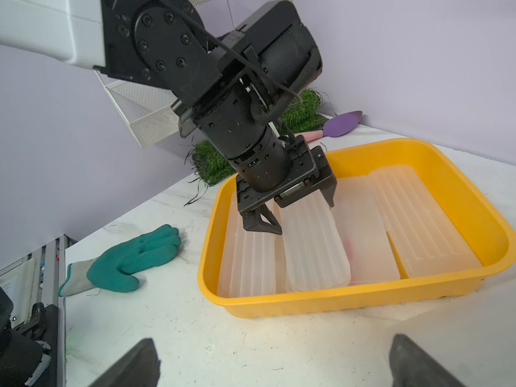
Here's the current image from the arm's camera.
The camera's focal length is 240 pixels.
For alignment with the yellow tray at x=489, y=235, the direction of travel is right.
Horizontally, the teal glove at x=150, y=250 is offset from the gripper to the left.
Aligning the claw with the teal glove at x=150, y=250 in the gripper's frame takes 221 mm to the left and 168 mm down.
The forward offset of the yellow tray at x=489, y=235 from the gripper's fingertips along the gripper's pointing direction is 174 mm.
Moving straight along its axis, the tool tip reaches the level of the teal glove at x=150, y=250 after 302 mm.
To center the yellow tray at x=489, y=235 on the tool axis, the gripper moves 247 mm to the right and 57 mm down.
